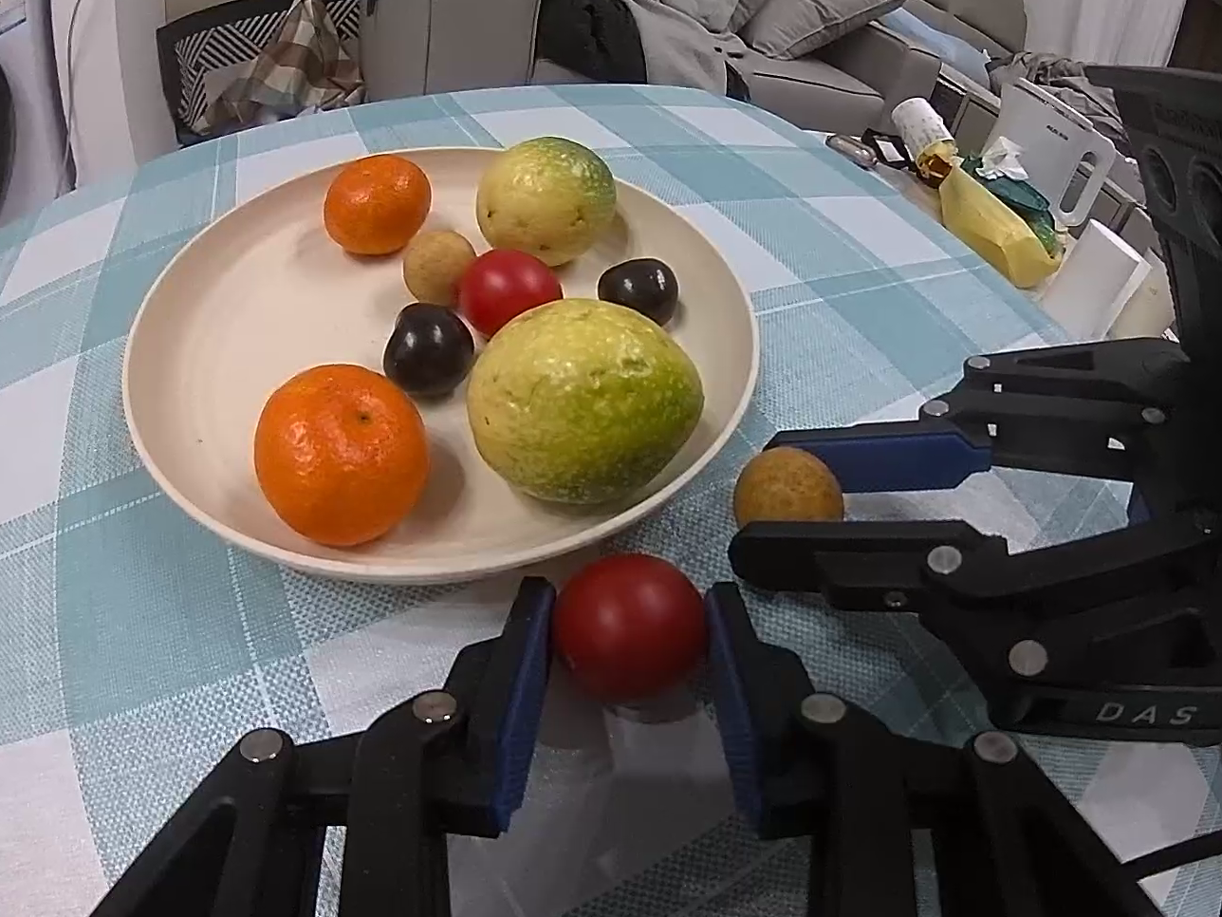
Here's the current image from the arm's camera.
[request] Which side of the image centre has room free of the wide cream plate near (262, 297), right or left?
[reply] right
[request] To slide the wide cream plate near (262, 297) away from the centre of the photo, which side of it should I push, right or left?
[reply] right
